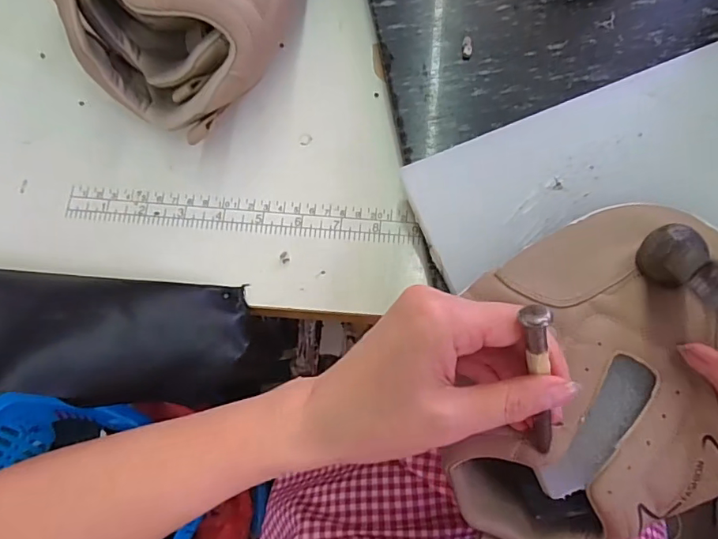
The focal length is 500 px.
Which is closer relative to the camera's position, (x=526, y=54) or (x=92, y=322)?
(x=92, y=322)

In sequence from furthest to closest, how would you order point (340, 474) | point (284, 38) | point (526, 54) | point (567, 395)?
point (340, 474)
point (284, 38)
point (526, 54)
point (567, 395)

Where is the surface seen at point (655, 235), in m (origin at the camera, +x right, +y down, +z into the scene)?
(0.155, -0.018, 0.250)

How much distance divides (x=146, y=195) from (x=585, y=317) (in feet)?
0.921

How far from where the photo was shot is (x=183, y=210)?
1.098 feet

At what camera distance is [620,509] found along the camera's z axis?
0.233 meters

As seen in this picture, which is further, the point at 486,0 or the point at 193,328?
the point at 486,0

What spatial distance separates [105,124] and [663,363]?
0.372 metres

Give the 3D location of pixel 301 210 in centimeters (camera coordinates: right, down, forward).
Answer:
(-3.7, -3.8, 32.9)

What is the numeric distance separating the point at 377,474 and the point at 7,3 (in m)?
0.439

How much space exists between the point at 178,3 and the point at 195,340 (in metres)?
0.178

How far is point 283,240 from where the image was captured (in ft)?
1.063

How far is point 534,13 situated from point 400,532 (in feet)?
1.271

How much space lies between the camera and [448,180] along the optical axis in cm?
28.6

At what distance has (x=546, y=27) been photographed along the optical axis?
1.074ft

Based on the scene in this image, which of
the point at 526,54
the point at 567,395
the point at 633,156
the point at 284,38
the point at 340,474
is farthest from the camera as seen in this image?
the point at 340,474

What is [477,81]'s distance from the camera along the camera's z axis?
1.056 feet

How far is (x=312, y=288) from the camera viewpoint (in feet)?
1.035

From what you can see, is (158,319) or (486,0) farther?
(486,0)

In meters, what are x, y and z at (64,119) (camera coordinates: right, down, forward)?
(-0.197, -0.101, 0.356)

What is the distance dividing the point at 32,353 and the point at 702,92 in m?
0.407

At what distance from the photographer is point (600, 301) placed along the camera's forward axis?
25.6 cm

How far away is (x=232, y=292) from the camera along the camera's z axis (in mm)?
313
